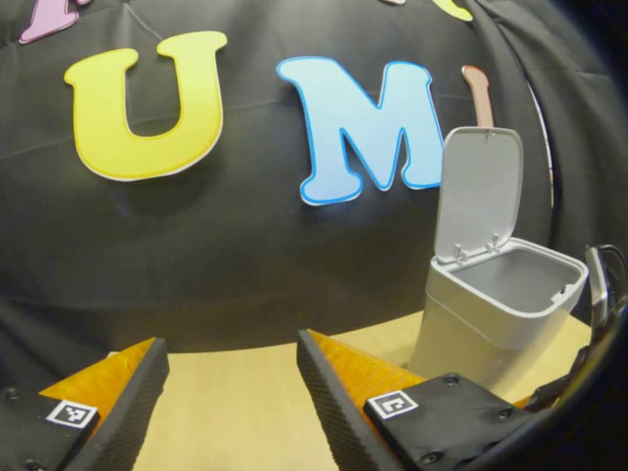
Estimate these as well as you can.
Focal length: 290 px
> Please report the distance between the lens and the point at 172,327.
The depth is 20.0 inches.
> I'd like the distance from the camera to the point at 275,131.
It's roughly 18.9 inches from the lens.
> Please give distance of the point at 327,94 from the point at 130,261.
Best guess: 21.0 inches.
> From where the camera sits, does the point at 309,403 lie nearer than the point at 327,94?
yes
